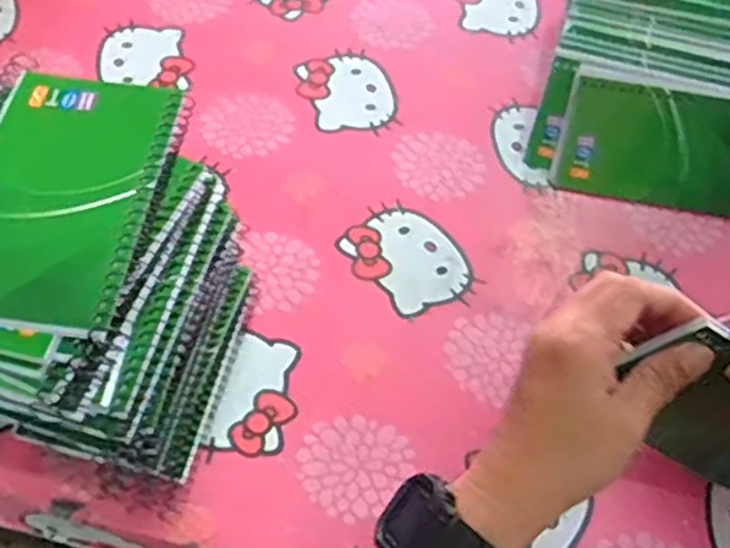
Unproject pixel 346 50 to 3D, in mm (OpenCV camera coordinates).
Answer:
(-15, -180, 632)

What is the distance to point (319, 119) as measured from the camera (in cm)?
59.7

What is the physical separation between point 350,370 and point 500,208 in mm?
163

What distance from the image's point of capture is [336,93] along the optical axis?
61.0 centimetres

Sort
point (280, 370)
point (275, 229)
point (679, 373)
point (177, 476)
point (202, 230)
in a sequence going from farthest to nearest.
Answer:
point (275, 229) > point (280, 370) > point (177, 476) > point (202, 230) > point (679, 373)

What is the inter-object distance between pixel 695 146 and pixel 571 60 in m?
0.105

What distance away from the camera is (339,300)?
51.4 cm

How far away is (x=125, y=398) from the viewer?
13.59 inches

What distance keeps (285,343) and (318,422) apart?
2.21 inches

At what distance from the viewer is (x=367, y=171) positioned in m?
0.573

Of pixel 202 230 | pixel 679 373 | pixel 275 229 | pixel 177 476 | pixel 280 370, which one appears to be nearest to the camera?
pixel 679 373

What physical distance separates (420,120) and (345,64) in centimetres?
8.1

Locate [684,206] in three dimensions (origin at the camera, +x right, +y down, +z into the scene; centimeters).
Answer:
(22.9, -4.9, 56.4)

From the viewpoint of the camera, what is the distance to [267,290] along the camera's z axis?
1.690ft

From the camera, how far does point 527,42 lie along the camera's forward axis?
0.650m

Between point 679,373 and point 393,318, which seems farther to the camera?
point 393,318

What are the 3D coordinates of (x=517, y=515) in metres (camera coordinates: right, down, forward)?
(0.065, 0.102, 0.332)

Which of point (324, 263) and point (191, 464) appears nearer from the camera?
point (191, 464)

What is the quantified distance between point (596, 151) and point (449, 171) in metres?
0.104

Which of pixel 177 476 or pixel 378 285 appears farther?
pixel 378 285

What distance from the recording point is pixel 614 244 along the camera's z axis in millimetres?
543

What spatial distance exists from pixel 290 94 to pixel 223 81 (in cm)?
5.3

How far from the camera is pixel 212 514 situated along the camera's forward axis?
43.9cm
